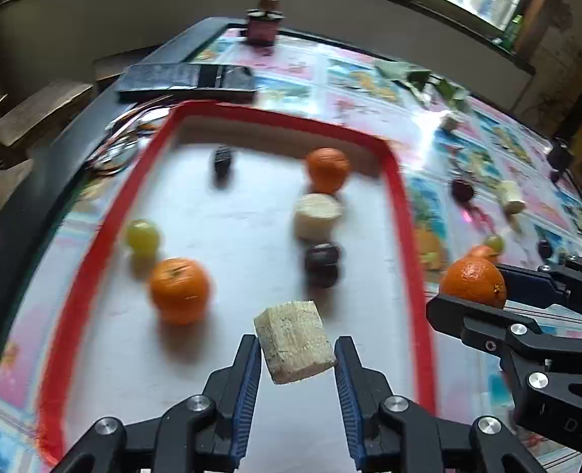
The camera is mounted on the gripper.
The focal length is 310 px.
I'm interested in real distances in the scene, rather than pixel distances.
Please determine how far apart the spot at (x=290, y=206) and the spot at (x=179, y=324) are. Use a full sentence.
A straight line from the spot at (x=290, y=206) to the spot at (x=179, y=324) would be 12.1 cm long.
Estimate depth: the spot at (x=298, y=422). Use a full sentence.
Along the camera's viewing axis, the spot at (x=298, y=422) is 14.7 cm out.
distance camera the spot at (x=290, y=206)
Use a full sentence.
The distance between the lens and the spot at (x=290, y=206) is 23.9 cm.
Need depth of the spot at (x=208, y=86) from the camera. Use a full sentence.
The estimated depth of the spot at (x=208, y=86) from the camera is 31.7 cm.
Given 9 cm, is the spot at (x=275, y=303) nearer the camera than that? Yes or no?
No
